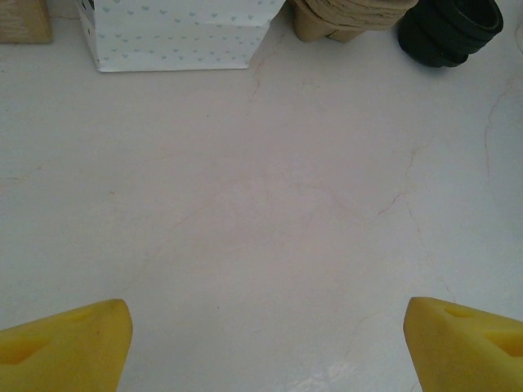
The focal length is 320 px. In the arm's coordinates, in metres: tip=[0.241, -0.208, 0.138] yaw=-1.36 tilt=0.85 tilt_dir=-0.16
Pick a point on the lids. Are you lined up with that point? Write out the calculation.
Lids: pixel (449, 28)
Spot straight below the gripper: (193, 308)
Error right in the picture ≈ 0.215 m
Error up in the picture ≈ 0.248 m
Picture right, in the arm's axes = (cos(yaw), sin(yaw)) = (cos(-1.36), sin(-1.36)) = (0.209, -0.978)
Picture up, in the arm's axes = (-sin(yaw), cos(yaw)) = (0.978, 0.209)
Move = error right × picture right + error up × picture up = 0.215 × (0.209, -0.978) + 0.248 × (0.978, 0.209) = (0.287, -0.158) m
New position = tip + move = (0.241, -0.208) + (0.287, -0.158) = (0.528, -0.366) m
Length of the move = √(0.287² + (-0.158)²) = 0.328 m
Lined up (within 0.02 m)? 0.328 ≥ 0.02, so no
